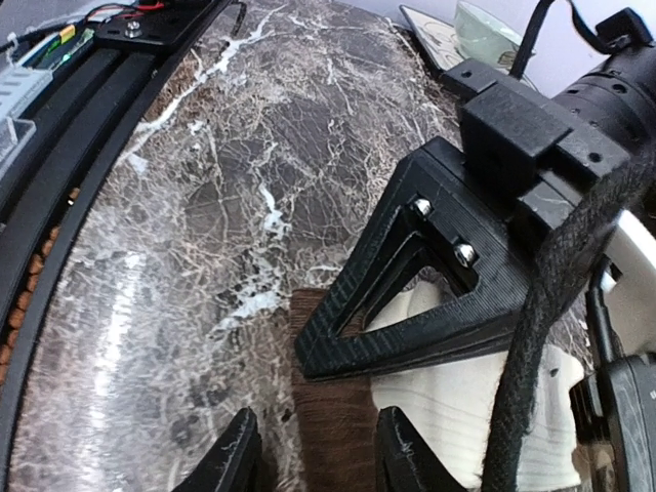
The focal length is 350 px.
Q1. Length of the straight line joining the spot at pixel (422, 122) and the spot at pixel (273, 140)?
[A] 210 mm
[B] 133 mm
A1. [B] 133 mm

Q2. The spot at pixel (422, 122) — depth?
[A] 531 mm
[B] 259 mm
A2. [B] 259 mm

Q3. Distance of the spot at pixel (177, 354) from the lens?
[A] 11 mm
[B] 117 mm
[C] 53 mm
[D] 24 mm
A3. [B] 117 mm

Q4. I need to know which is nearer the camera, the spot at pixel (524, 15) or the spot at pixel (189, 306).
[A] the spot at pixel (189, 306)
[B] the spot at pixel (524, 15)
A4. [A] the spot at pixel (189, 306)

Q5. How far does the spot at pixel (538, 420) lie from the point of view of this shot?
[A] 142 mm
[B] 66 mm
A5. [A] 142 mm

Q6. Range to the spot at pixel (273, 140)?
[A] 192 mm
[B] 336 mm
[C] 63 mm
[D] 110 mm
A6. [A] 192 mm

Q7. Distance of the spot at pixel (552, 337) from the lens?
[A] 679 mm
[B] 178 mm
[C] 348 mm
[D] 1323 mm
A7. [B] 178 mm

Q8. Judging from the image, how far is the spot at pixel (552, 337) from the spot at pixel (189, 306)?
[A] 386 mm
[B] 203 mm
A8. [B] 203 mm

